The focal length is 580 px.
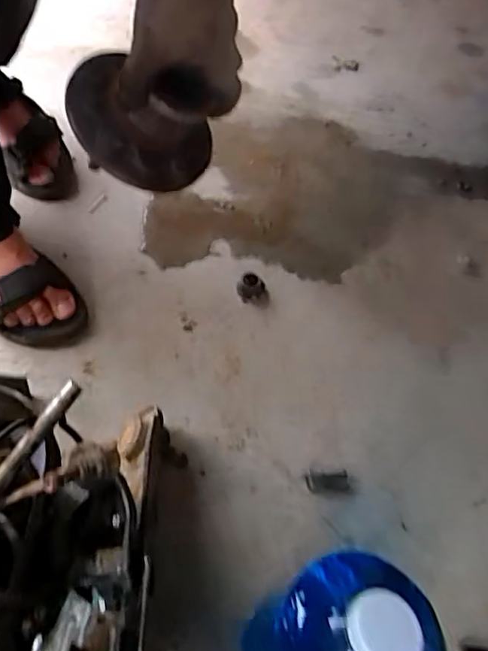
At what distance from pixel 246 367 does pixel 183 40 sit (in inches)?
16.27

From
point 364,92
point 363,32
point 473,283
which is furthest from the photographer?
point 363,32

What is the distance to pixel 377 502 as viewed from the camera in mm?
678

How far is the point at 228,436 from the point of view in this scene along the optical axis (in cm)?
68.3

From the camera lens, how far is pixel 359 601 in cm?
39.2

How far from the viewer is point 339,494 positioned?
26.49 inches

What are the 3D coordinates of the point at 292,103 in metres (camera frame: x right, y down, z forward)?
(0.080, -0.384, 0.978)

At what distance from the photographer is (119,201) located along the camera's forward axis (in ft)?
2.666

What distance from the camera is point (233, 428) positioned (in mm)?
688

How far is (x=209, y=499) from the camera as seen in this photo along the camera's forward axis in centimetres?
64.8

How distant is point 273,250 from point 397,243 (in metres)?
0.187

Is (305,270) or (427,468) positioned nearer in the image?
(427,468)

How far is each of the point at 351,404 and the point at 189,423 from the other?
0.192 metres

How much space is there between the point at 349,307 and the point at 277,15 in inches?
28.71

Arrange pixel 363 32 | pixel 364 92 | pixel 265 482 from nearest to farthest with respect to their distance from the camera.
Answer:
pixel 265 482 < pixel 364 92 < pixel 363 32

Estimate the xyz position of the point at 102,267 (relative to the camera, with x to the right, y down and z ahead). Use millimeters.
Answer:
(-192, -80, 761)

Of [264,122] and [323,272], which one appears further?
[264,122]

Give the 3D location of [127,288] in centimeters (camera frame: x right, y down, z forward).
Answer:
(-15.6, -5.1, 75.5)

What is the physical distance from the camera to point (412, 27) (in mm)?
1192

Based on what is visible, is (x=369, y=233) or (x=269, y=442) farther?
(x=369, y=233)

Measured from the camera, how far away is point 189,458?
0.662 metres

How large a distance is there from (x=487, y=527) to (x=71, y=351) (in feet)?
1.632

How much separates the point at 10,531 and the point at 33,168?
1.545 feet
